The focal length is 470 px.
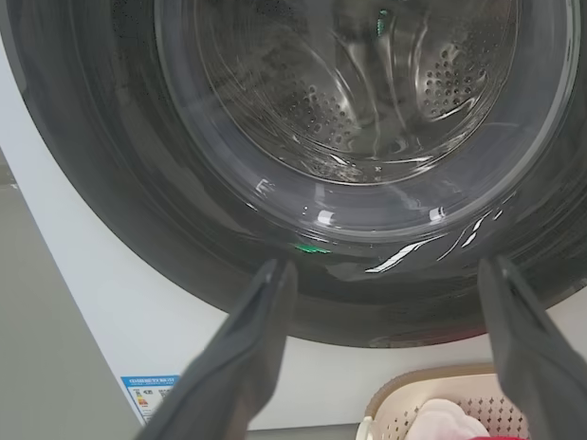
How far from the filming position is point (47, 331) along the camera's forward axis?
85.0cm

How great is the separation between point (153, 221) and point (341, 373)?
0.271 meters

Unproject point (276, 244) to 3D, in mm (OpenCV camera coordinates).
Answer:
(-13, 21, 417)

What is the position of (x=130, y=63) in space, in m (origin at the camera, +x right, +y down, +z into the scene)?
(-0.117, -0.114, 0.358)

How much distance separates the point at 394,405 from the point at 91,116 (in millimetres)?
384

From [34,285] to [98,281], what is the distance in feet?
1.831

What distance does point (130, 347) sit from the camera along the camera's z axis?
0.534 metres

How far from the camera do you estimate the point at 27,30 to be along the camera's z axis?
32.1cm

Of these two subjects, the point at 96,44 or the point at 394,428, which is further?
the point at 394,428

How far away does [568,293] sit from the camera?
1.236 ft

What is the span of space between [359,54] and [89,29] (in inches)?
7.60

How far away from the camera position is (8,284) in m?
0.973

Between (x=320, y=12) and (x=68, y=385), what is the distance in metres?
0.651

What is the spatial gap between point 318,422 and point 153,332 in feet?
0.747

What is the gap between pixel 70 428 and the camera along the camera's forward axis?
0.682 m

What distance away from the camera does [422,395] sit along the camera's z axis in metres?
0.487

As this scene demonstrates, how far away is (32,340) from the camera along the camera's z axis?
836mm

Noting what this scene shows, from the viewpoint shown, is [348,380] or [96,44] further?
[348,380]

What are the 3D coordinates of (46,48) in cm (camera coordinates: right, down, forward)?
(-16.0, -11.3, 33.1)

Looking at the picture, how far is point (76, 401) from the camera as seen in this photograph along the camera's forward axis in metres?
0.718
